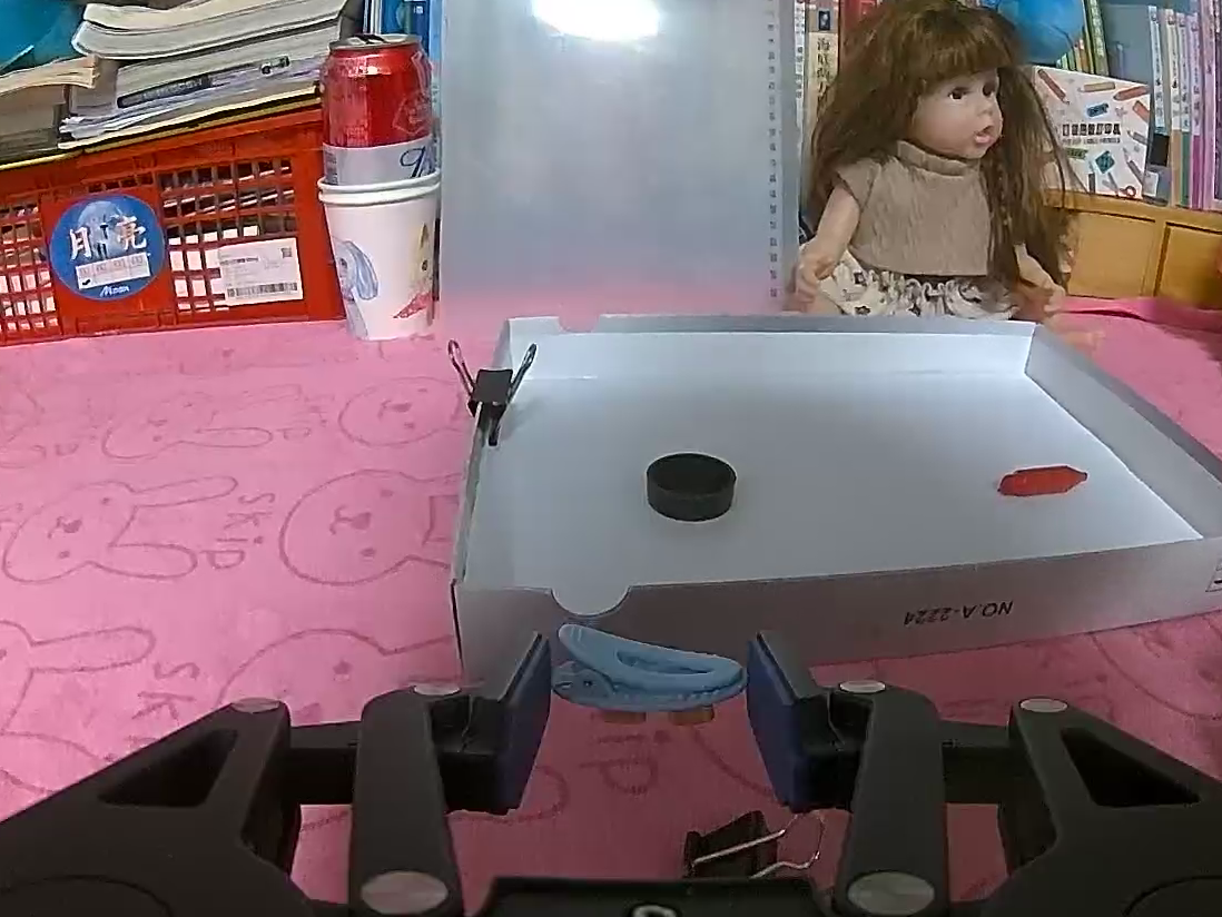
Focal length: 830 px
Along the image's vertical axis, the blue plastic clip at pixel column 646, row 677 is displaced from the doll at pixel column 925, row 186 in this direction: down.
toward the black binder clip at pixel column 492, row 396, the camera-relative depth direction for the doll at pixel column 925, row 186: closer
The shallow white box at pixel column 880, row 613, compared to the black binder clip at pixel column 492, row 396, appears on the right side in the image.
Pushing the blue plastic clip at pixel column 646, row 677 to the doll at pixel column 925, row 186 moves it, in depth from the camera, farther
To be in the horizontal centre of the wrist-camera image, the doll at pixel column 925, row 186 would need to be nudged to the left.
The black round cap at pixel column 690, row 487 reaches the black binder clip at pixel column 492, row 396 after moving, by the camera's directions, 7.9 cm to the left, 3.6 cm up and 1.9 cm forward.
If the robot picked up the blue plastic clip at pixel column 646, row 677, it would carry it to the shallow white box at pixel column 880, row 613 by moving it to the right in the frame.
